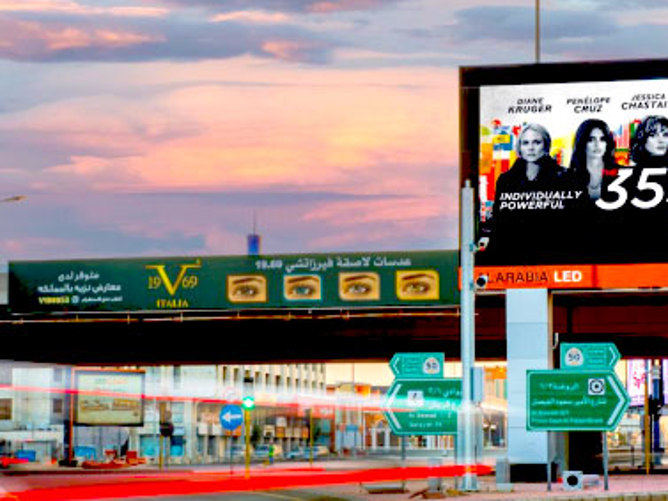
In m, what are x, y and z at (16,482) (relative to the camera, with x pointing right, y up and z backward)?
(-10.82, -7.92, -50.62)

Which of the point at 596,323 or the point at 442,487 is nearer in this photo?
the point at 442,487

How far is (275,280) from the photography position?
51.5 m

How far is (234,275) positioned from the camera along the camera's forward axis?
51829 mm

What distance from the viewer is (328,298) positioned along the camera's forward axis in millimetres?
51402

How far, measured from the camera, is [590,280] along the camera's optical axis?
45.7 meters

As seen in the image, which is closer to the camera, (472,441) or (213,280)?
(472,441)

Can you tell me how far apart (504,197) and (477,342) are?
59.2 ft

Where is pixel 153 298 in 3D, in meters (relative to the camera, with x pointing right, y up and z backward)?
(-6.43, -1.70, -52.77)

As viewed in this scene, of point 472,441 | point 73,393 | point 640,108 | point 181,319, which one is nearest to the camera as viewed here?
point 472,441

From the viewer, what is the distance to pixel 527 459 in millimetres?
45125

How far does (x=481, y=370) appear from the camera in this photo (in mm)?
38054

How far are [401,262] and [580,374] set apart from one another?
1272cm

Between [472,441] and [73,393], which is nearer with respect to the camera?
[472,441]

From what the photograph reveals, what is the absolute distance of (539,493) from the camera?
37229mm

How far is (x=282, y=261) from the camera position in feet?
169

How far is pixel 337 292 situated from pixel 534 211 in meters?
8.75

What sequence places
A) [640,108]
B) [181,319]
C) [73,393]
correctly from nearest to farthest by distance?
[640,108] → [181,319] → [73,393]

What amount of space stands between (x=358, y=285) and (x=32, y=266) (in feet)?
39.4

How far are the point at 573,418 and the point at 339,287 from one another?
13.9 metres

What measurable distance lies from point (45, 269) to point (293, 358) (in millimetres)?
18662

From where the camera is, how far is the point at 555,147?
4534cm

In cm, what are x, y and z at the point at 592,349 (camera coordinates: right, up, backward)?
(716, -275, -4089)
